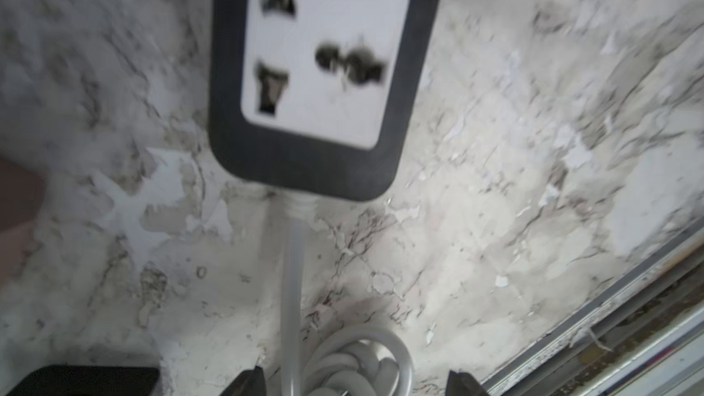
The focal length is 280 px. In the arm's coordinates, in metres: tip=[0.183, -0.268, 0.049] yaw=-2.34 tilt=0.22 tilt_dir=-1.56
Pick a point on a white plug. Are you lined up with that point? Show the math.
White plug: pixel (323, 24)
Where the gripper would land: (343, 327)
Error right in the picture ~ -0.007 m
Error up in the picture ~ 0.099 m
Picture right, in the arm's axes = (cos(yaw), sin(yaw)) = (cos(-2.34), sin(-2.34)) = (-0.696, -0.718)
Picture up, in the arm's axes = (-sin(yaw), cos(yaw)) = (0.718, -0.696)
Move = error right * picture right + error up * picture up = -0.007 * (-0.696, -0.718) + 0.099 * (0.718, -0.696) = (0.076, -0.064) m
Goal = tip + move = (0.183, -0.268) + (0.076, -0.064) = (0.259, -0.332) m
Length of the move = sqrt(0.076**2 + (-0.064)**2) = 0.099 m
Lined up (within 0.02 m)? 0.099 >= 0.02, so no
